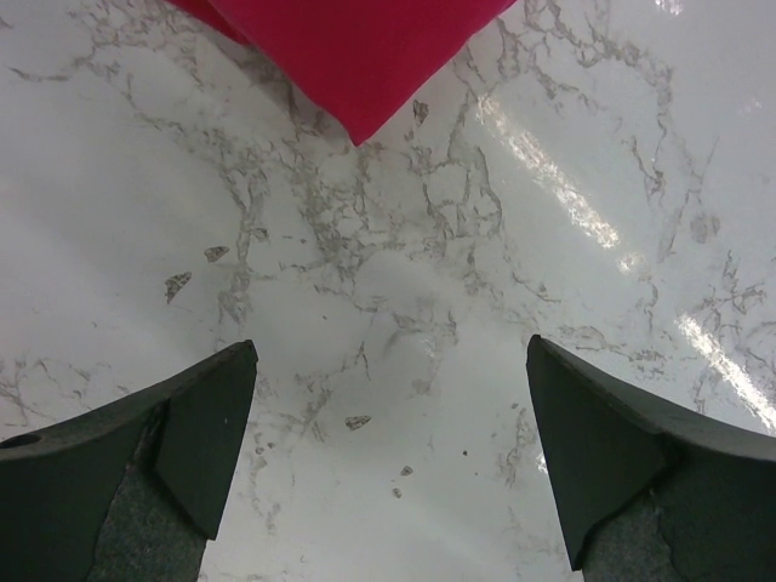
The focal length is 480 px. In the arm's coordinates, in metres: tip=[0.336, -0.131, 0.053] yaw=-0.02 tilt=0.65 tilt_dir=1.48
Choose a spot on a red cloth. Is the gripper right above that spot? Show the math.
Red cloth: at (359, 55)
Spot straight below the gripper: (385, 314)
Error right in the image ≈ -0.008 m
Error up in the image ≈ 0.091 m
Image right, in the arm's axes = (cos(yaw), sin(yaw)) = (cos(-0.02), sin(-0.02)) = (1.000, -0.020)
Image up, in the arm's axes = (-sin(yaw), cos(yaw)) = (0.020, 1.000)
Move = error right × image right + error up × image up = -0.008 × (1.000, -0.020) + 0.091 × (0.020, 1.000) = (-0.006, 0.091) m
Target = tip + move = (0.336, -0.131) + (-0.006, 0.091) = (0.330, -0.040) m
Distance to move = √((-0.006)² + 0.091²) = 0.091 m
Lined up (within 0.02 m)? 0.091 ≥ 0.02, so no
